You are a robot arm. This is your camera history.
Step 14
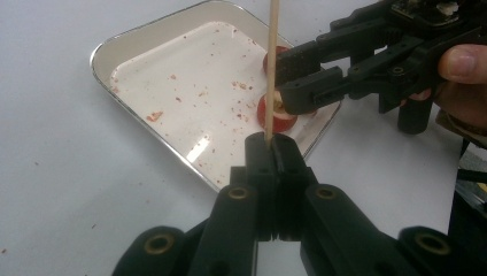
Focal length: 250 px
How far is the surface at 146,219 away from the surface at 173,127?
5.9 centimeters
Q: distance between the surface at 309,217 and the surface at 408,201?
17.8 centimeters
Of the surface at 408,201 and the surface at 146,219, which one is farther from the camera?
the surface at 408,201
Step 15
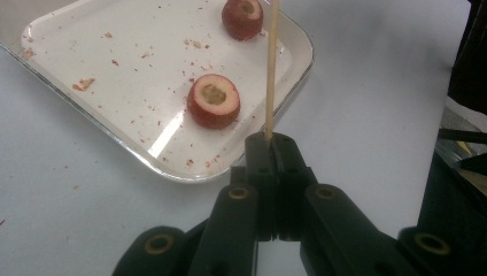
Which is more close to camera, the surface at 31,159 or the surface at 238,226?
the surface at 238,226
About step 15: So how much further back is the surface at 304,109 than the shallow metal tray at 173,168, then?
4.9 centimeters
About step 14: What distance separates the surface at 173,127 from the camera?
16.6 centimeters
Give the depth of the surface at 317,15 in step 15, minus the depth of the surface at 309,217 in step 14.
17.0 centimeters
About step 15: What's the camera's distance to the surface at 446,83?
25.9 centimeters
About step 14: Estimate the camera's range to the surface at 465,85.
18.8 centimeters
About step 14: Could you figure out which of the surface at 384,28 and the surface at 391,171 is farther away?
the surface at 391,171
